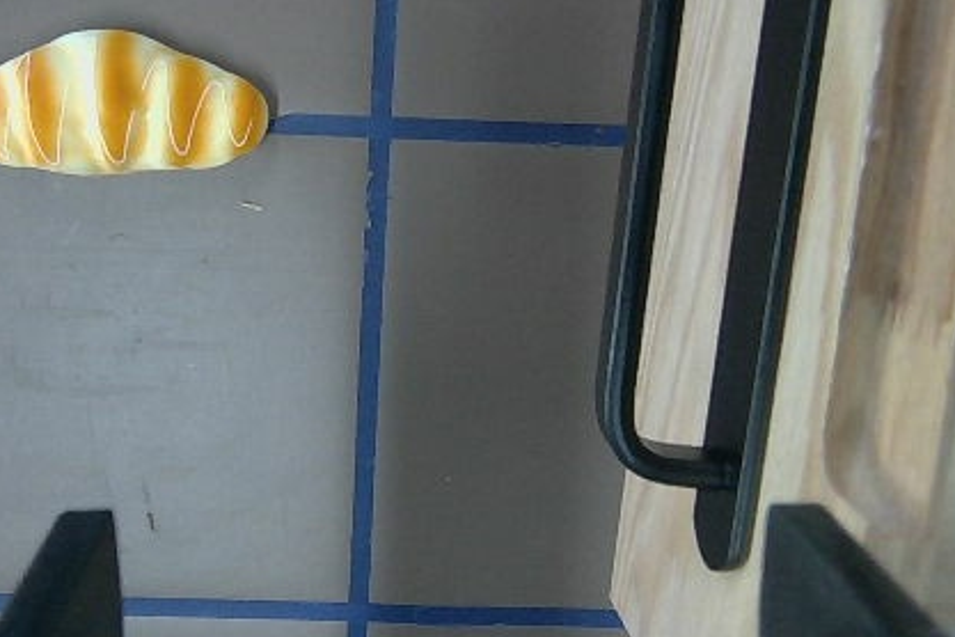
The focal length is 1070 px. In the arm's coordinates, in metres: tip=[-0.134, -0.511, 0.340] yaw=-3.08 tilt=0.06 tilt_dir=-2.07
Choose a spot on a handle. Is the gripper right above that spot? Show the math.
Handle: at (656, 182)
Where the gripper would land: (378, 240)
Error right in the image ≈ 0.061 m
Error up in the image ≈ 0.043 m
Image right, in the arm's axes = (cos(yaw), sin(yaw)) = (cos(-3.08), sin(-3.08)) = (-0.998, -0.062)
Image up, in the arm's axes = (-sin(yaw), cos(yaw)) = (0.062, -0.998)
Move = error right × image right + error up × image up = 0.061 × (-0.998, -0.062) + 0.043 × (0.062, -0.998) = (-0.058, -0.047) m
Goal = tip + move = (-0.134, -0.511) + (-0.058, -0.047) = (-0.192, -0.558) m
Distance to move = √((-0.058)² + (-0.047)²) = 0.075 m
Lined up (within 0.02 m)? 0.075 ≥ 0.02, so no
